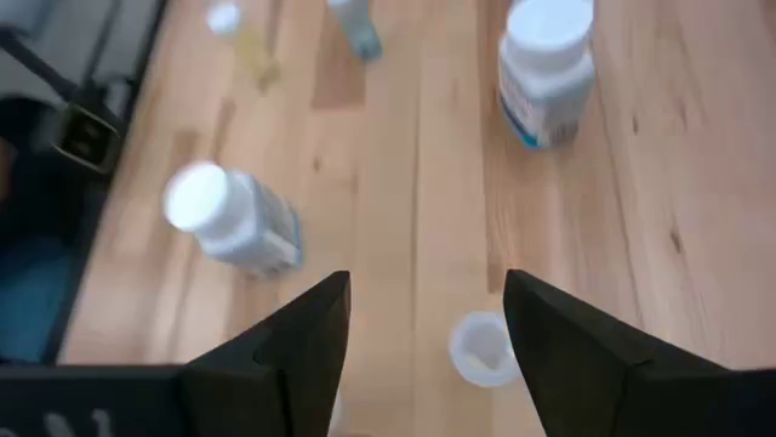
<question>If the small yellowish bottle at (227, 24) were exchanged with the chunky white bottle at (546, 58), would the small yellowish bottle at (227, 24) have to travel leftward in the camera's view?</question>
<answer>no</answer>
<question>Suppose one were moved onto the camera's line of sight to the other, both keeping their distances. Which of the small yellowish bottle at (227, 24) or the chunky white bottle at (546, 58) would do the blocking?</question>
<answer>the chunky white bottle</answer>
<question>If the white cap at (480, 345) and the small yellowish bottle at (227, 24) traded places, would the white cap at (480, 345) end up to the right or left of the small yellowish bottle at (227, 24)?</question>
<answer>left</answer>
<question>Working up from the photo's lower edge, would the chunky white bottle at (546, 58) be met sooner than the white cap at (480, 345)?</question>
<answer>no</answer>
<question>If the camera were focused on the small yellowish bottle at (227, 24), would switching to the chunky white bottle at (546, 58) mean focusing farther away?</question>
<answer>no</answer>
